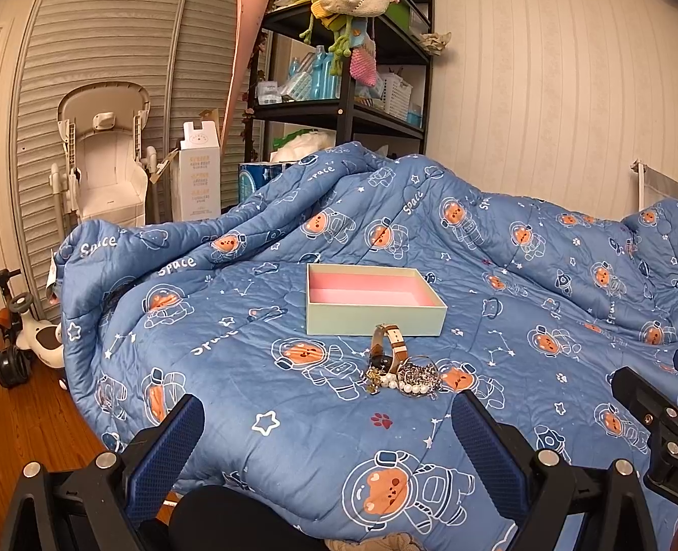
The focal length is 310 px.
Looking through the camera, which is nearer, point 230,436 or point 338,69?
point 230,436

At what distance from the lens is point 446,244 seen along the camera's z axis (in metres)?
0.710

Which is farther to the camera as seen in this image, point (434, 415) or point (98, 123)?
point (98, 123)

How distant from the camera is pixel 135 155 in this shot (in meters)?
1.160

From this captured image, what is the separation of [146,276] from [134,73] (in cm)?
140.0

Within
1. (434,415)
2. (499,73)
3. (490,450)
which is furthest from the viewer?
(499,73)

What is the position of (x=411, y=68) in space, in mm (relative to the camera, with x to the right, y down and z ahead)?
(402, -1155, 1409)

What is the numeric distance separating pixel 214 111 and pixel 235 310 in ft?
2.133

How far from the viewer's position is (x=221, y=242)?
22.68 inches

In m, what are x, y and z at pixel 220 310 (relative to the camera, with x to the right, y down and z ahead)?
(-0.175, 0.050, 0.435)

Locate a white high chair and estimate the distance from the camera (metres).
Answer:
[101,157], 1.074 metres

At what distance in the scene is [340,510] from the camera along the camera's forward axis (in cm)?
19.2

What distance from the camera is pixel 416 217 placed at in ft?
2.297

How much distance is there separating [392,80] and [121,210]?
51.26 inches

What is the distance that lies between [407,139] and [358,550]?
68.78 inches

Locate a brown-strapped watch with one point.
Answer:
[387,346]

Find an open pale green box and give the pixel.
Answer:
(374, 301)

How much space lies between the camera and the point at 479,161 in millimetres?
1406

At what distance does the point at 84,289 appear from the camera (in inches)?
14.03

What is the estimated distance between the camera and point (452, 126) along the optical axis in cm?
143.3
